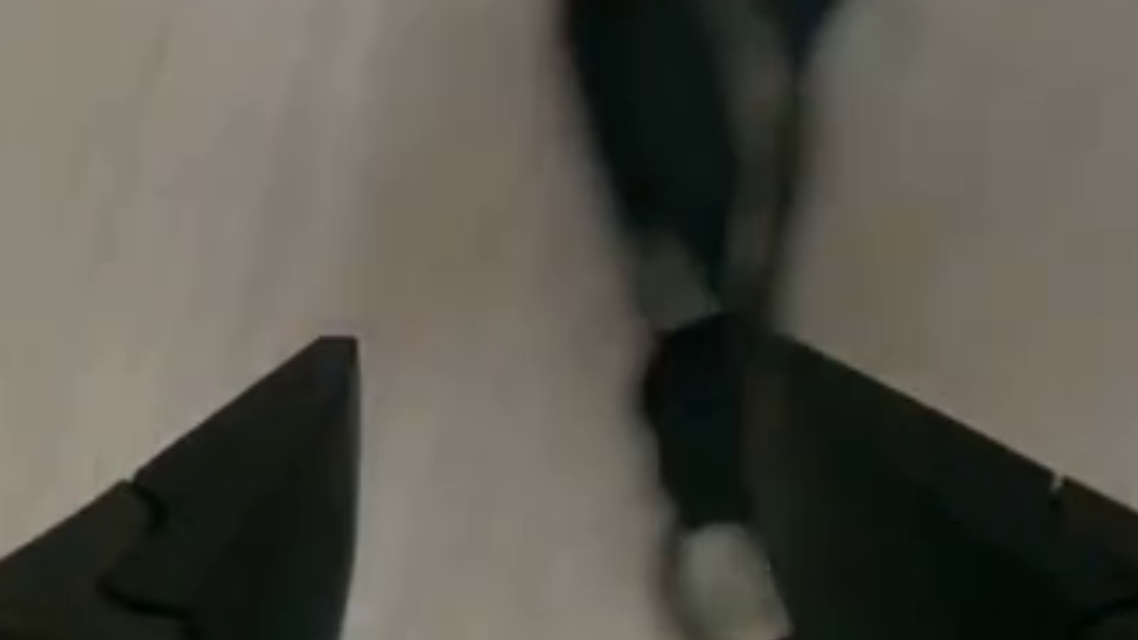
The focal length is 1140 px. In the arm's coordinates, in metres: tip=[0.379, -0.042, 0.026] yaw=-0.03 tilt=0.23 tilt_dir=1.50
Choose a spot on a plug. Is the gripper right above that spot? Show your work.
Plug: at (688, 120)
Spot straight below the gripper: (519, 296)
Gap right in the image ~ 0.018 m
Gap up in the image ~ 0.023 m
Image right, in the arm's axes = (cos(yaw), sin(yaw)) = (cos(-0.03), sin(-0.03)) = (1.000, -0.030)
Image up, in the arm's axes = (-sin(yaw), cos(yaw)) = (0.030, 1.000)
Move = gap right * image right + gap up * image up = 0.018 * (1.000, -0.030) + 0.023 * (0.030, 1.000) = (0.019, 0.022) m
Goal = tip + move = (0.379, -0.042) + (0.019, 0.022) = (0.398, -0.020) m
Distance to move = sqrt(0.019**2 + 0.022**2) = 0.029 m
Lined up (within 0.02 m)? 0.029 >= 0.02, so no
